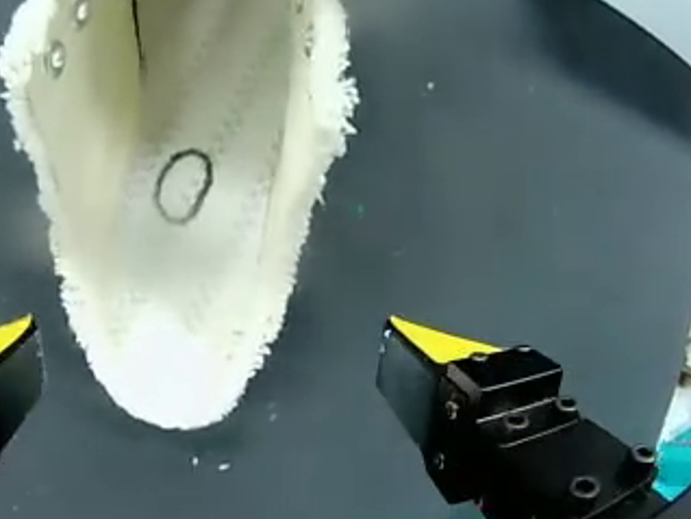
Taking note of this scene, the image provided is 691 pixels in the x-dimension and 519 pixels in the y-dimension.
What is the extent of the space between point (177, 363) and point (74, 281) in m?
0.052

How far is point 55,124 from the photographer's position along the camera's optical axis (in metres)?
0.102

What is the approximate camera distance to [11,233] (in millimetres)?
164

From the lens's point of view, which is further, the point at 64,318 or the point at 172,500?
the point at 172,500

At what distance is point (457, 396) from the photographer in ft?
0.282

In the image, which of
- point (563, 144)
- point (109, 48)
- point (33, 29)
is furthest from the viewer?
point (563, 144)

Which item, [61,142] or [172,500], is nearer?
[61,142]

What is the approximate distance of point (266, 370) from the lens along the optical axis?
210 mm

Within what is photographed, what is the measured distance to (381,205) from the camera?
0.222m

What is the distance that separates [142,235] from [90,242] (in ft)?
0.116

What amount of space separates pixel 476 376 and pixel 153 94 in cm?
16.8

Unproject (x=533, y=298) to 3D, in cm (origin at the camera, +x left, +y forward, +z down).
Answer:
(-11.5, 26.2, 2.7)

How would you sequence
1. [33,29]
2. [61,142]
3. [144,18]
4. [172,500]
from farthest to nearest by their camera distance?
[172,500] > [144,18] > [61,142] > [33,29]

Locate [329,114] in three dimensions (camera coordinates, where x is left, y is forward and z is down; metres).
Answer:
(0.003, 0.106, -0.034)

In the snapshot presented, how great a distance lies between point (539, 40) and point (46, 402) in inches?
13.55

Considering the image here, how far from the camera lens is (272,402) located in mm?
212

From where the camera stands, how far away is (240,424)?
208mm

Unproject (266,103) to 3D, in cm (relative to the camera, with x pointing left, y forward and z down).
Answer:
(3.4, 19.1, -6.8)

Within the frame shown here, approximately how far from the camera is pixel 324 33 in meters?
0.109

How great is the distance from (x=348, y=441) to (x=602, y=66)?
0.295 metres

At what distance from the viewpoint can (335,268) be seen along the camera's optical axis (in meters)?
0.217

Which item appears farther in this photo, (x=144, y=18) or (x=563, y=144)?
(x=563, y=144)

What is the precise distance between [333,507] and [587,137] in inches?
10.57
